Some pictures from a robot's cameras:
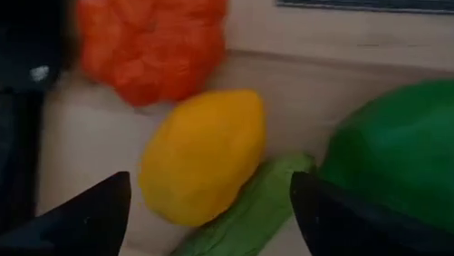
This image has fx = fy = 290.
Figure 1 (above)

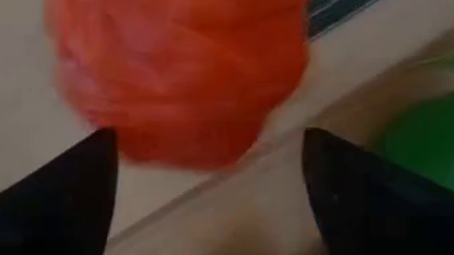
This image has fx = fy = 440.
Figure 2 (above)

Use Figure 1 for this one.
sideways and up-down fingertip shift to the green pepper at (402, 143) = 7 centimetres to the right; 1 centimetre up
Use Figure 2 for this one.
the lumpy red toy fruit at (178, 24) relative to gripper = 1 centimetre to the left; 3 centimetres up; 0 centimetres forward
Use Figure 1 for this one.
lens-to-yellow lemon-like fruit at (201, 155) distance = 14 centimetres
